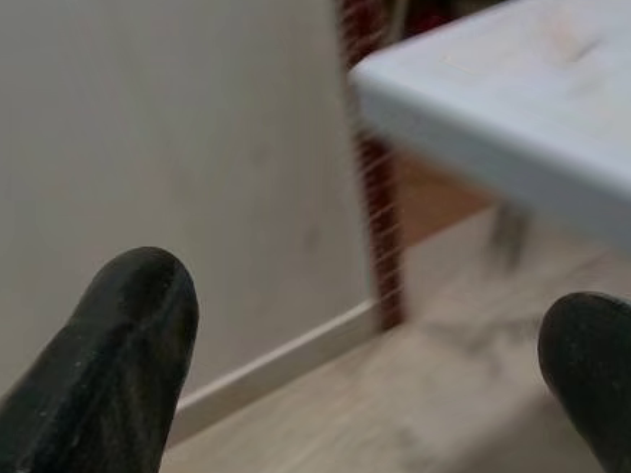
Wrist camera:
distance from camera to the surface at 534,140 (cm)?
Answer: Approx. 32.1 cm.
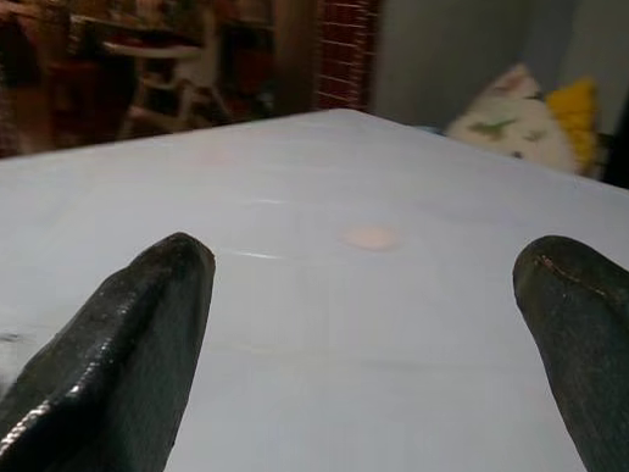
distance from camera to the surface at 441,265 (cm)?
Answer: Approx. 38.7 cm.
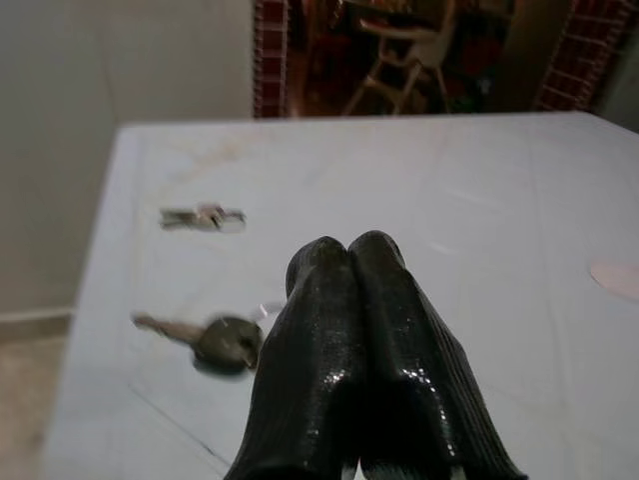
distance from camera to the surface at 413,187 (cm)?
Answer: Approx. 42.1 cm.
